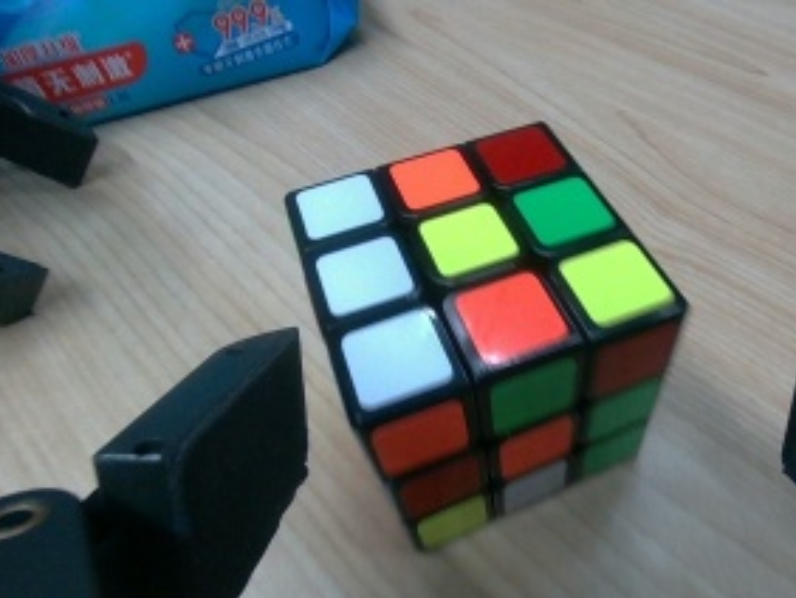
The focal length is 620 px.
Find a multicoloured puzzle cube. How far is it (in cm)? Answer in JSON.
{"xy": [501, 303], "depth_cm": 9.7}
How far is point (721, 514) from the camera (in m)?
0.133
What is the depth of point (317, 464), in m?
0.145
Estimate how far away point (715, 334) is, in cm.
16.2
